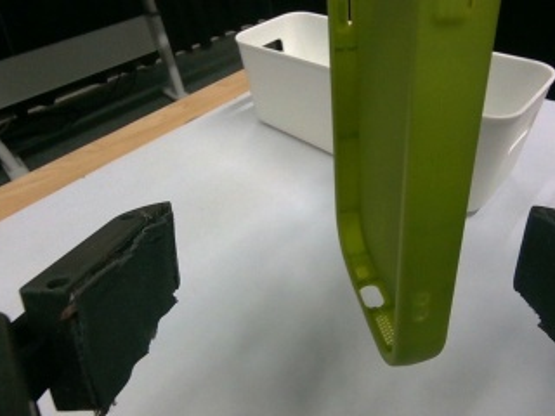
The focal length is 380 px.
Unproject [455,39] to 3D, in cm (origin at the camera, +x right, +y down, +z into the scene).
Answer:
(3.0, -2.8, 6.0)

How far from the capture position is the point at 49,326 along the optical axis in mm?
63

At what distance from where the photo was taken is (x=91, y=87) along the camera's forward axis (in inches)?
79.53

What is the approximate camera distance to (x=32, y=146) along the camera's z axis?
1.735m

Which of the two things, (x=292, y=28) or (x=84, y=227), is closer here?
(x=84, y=227)

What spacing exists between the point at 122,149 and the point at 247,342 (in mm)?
314

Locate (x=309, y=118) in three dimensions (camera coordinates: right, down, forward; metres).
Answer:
(0.031, -0.085, 0.358)

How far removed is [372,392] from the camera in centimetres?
21.0

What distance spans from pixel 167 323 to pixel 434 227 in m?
0.226

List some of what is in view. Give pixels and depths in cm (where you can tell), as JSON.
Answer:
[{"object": "case", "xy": [404, 174]}, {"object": "sheet", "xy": [248, 260], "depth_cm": 29.1}]

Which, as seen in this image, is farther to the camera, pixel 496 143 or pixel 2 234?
pixel 2 234

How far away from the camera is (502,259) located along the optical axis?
260 mm

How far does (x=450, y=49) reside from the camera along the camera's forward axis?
0.060 m

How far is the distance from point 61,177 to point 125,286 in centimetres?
42.0

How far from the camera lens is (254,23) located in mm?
2506

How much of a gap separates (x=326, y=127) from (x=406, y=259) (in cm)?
28.1

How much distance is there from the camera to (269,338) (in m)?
0.243

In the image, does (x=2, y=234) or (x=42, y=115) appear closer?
(x=2, y=234)
